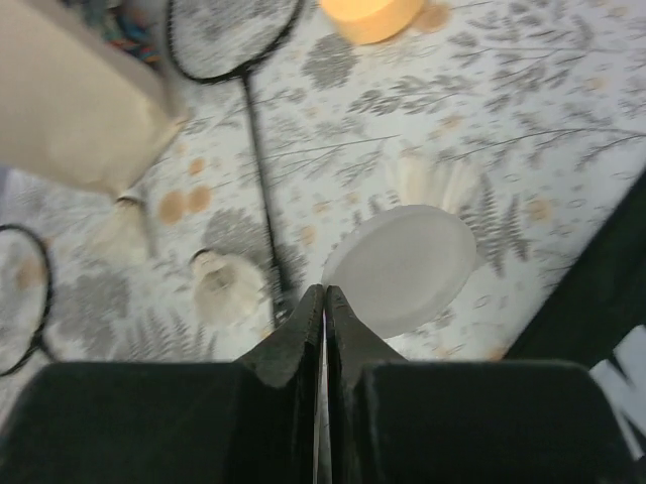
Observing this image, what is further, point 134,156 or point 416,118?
point 134,156

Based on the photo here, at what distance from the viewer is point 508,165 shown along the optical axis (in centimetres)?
28.7

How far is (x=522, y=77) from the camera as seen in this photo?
0.965 feet

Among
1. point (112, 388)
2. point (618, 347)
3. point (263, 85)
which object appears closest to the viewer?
point (112, 388)

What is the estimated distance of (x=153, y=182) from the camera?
0.457m

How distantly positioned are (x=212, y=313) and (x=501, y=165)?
0.284m

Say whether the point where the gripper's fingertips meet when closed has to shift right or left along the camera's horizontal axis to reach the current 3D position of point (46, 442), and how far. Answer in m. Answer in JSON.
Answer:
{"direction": "left", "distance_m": 0.020}

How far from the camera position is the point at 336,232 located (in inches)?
13.37

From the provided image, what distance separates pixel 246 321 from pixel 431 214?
0.846 ft

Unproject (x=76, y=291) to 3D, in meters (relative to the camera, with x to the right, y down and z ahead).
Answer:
(-0.310, 0.057, 0.484)

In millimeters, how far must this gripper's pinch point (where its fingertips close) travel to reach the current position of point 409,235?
40

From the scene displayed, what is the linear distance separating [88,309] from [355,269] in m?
0.439

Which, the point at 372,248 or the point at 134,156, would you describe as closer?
the point at 372,248

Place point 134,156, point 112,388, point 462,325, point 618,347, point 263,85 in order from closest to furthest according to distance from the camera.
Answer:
point 112,388 < point 618,347 < point 462,325 < point 263,85 < point 134,156

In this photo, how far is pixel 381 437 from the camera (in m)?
0.030

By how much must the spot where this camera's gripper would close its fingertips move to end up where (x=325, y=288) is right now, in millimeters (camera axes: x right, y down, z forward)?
(1, -4, -7)

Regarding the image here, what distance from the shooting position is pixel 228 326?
0.372 meters

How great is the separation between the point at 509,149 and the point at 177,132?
35.0cm

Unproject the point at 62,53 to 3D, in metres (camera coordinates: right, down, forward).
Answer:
(-0.238, -0.173, 0.351)

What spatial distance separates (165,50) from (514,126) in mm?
427

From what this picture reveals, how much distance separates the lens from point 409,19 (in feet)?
1.112

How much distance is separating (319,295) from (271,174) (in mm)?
271

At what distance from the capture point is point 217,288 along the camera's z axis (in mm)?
382

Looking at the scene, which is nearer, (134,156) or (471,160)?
(471,160)

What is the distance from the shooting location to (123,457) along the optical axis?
0.029 metres

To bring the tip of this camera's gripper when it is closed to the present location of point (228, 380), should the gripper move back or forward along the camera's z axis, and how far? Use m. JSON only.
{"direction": "back", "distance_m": 0.116}

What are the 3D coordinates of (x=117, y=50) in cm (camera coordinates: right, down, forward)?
(-21.9, -20.4, 40.8)
